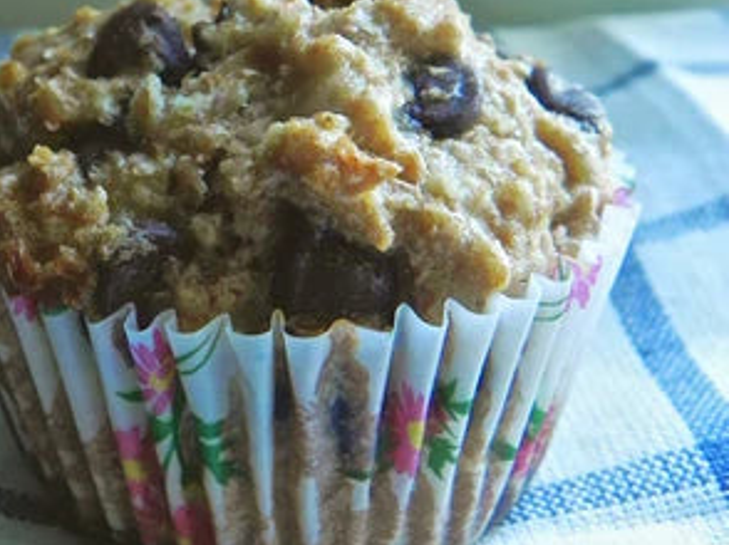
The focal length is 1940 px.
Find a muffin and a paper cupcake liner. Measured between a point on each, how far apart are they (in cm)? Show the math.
Muffin: pixel (281, 266), depth ≈ 18.7 cm
Paper cupcake liner: pixel (293, 424), depth ≈ 19.1 cm
Difference in the image plane ≈ 1.6 cm
Depth difference = 19.1 − 18.7 = 0.4 cm
Distance = √(difference in the image plane² + depth difference²) = √(1.6² + 0.4²) = 1.6 cm
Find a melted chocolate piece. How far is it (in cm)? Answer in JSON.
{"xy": [333, 278], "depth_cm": 18.3}
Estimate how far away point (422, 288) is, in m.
0.19
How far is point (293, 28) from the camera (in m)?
0.20
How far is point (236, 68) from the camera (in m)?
0.20
